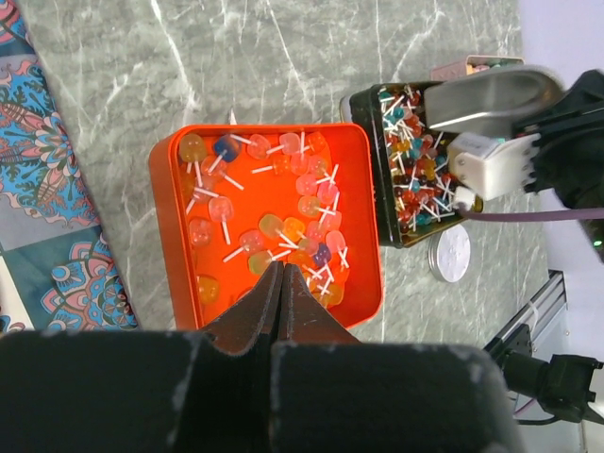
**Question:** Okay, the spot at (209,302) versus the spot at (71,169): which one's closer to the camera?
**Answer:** the spot at (71,169)

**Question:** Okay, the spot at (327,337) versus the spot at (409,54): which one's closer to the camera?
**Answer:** the spot at (327,337)

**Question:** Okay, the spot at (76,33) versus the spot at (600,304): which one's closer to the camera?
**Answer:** the spot at (76,33)

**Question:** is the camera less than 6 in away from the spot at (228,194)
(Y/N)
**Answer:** N

